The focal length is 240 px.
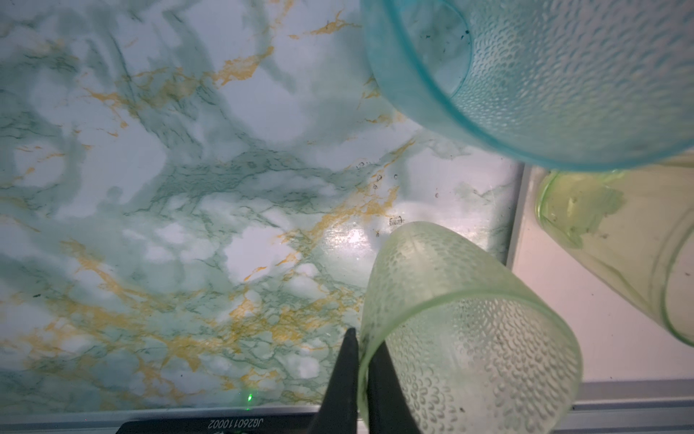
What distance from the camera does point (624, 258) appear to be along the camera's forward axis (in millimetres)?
101

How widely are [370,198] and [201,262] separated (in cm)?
12.5

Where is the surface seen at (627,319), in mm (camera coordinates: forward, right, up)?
(192, 209, -89)

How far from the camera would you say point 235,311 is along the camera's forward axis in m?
0.18

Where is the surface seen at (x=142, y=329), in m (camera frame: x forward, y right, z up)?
(0.181, -0.165, -0.090)

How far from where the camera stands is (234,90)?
0.14m

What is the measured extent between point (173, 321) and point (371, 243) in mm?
159

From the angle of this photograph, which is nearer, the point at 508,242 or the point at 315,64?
the point at 315,64

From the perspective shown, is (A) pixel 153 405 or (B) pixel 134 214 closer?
(B) pixel 134 214

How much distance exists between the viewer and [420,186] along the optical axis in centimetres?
15.9

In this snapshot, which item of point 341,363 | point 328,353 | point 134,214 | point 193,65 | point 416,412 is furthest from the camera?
point 328,353

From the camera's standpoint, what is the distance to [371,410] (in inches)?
2.50

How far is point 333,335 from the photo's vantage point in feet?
0.62

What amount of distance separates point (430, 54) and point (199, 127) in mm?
140

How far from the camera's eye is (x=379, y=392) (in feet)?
0.21

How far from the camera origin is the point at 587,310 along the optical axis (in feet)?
0.62

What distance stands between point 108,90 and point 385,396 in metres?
0.20

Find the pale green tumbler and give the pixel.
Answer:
(462, 338)
